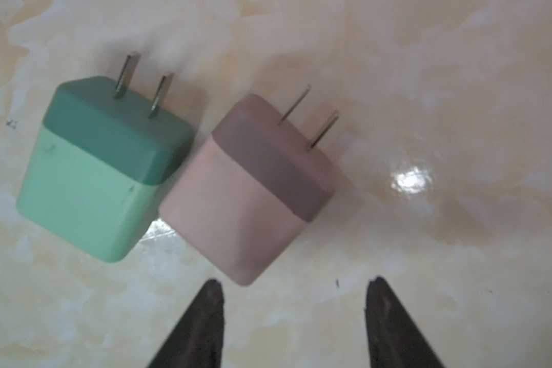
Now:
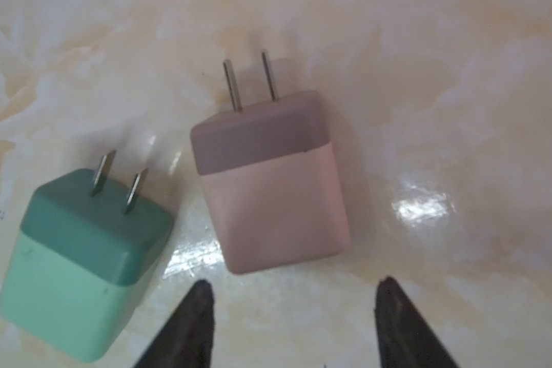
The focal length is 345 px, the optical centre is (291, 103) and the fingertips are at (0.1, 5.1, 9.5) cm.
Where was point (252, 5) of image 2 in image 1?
out of view
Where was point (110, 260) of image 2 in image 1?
[138, 158]
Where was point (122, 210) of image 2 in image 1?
[146, 115]
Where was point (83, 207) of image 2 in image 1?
[108, 106]
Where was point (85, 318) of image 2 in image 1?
[109, 216]
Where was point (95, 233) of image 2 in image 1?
[122, 131]
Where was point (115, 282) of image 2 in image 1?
[141, 180]
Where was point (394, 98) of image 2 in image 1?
[424, 17]
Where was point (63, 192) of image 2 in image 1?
[87, 91]
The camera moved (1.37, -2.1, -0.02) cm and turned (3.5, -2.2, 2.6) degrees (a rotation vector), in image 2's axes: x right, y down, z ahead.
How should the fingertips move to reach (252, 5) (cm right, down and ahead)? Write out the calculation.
Same point in image 1: out of view, so can't triangulate
Depth by eye: about 12.2 cm
Right of the camera: about -1.4 cm
Down from the camera: about -3.2 cm
From the fingertips = (right, down, depth) - fingertips = (-1.4, -3.2, 12.2) - (0.1, 5.1, 9.5) = (-1.5, -8.3, 2.7) cm
Between the fingers? no
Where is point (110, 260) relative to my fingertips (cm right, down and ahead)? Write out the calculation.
Same point in image 1: (138, 158)
Lens distortion: small, but non-square pixels can throw off triangulation
Depth by eye: about 10.7 cm
Right of the camera: about -5.6 cm
Down from the camera: about 4.5 cm
From the fingertips = (right, down, depth) - fingertips = (-5.6, 4.5, 10.7) - (0.1, 5.1, 9.5) = (-5.7, -0.6, 1.2) cm
Between the fingers? no
